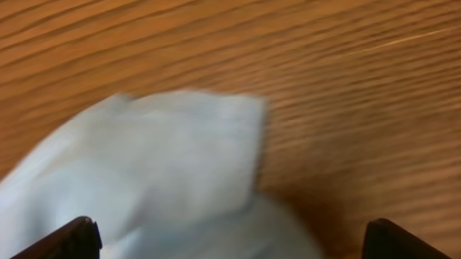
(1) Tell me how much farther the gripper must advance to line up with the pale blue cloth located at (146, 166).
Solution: Roughly 55 millimeters
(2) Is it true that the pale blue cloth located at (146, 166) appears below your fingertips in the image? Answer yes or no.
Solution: No
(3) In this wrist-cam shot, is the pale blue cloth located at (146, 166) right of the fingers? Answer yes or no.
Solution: No
